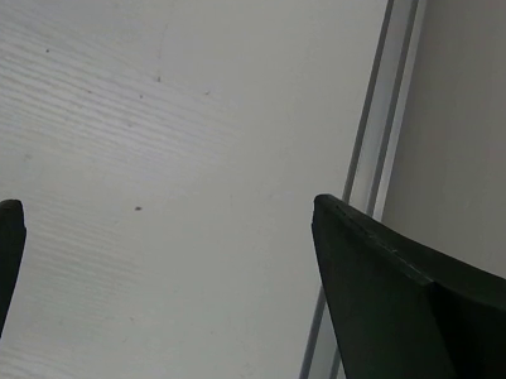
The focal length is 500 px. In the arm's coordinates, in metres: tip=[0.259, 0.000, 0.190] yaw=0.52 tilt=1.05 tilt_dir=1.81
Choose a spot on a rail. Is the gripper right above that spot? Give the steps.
Rail: at (385, 153)
Spot straight below the gripper: (55, 204)
Gap right in the picture ≈ 0.288 m
Gap up in the picture ≈ 0.040 m
Picture right, in the arm's axes = (cos(yaw), sin(yaw)) = (cos(0.52), sin(0.52)) = (0.868, 0.497)
Picture up, in the arm's axes = (-sin(yaw), cos(yaw)) = (-0.497, 0.868)
Move = gap right × picture right + gap up × picture up = 0.288 × (0.868, 0.497) + 0.040 × (-0.497, 0.868) = (0.230, 0.178) m
New position = tip + move = (0.259, 0.000) + (0.230, 0.178) = (0.489, 0.178) m
Length of the move = √(0.230² + 0.178²) = 0.291 m
Lined up (within 0.02 m)? 0.291 ≥ 0.02, so no
